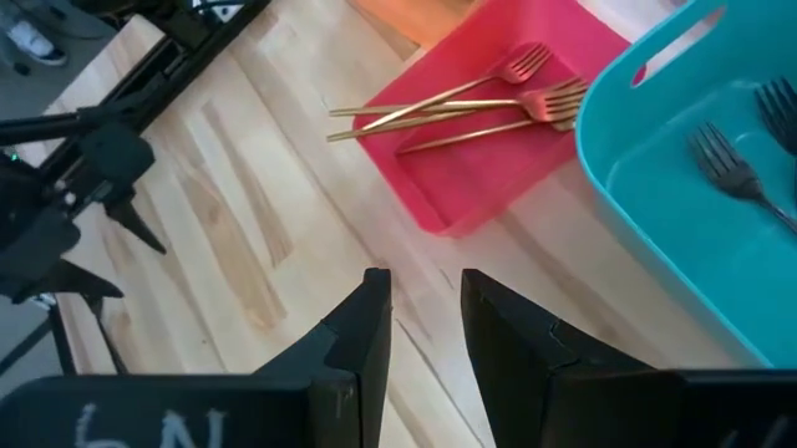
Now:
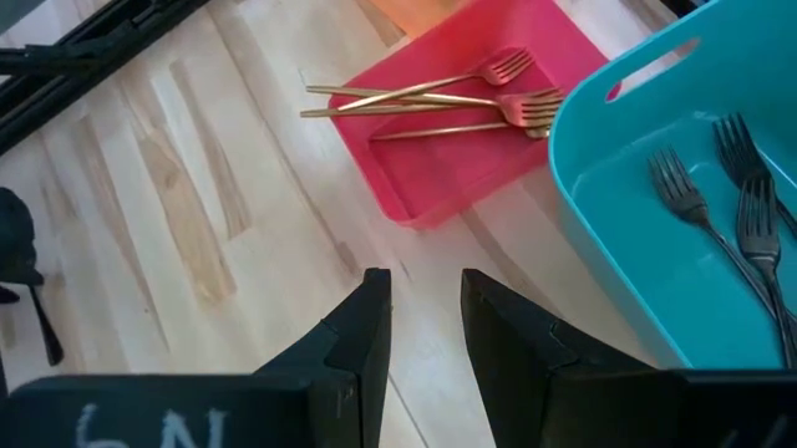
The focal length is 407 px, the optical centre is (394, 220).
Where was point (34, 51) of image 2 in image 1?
[84, 113]
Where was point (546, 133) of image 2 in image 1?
[573, 125]
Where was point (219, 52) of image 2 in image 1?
[245, 89]
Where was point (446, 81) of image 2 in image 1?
[466, 86]
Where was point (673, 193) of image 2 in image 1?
[718, 170]
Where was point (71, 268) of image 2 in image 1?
[134, 308]
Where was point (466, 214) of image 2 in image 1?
[502, 216]
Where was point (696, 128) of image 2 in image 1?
[737, 98]
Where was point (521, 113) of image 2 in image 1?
[545, 108]
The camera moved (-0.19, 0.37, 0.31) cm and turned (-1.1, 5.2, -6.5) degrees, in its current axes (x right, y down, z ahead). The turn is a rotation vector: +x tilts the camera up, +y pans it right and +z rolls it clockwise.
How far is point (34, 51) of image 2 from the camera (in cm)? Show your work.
In image 1: (84, 113)
Lens distortion: small
With the camera's turn undone = (84, 113) rotated by (1.1, -5.2, 6.5) degrees = (35, 56)
Parallax in y = 56 - 51 = 5 px, too small to triangulate
Estimated depth ≈ 43.6 cm
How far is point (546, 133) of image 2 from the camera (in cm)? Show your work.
In image 1: (573, 125)
Lens distortion: small
With the camera's turn undone = (573, 125) rotated by (1.1, -5.2, 6.5) degrees = (541, 138)
Parallax in x = 541 - 546 = -5 px, too small to triangulate
Estimated depth ≈ 33.2 cm
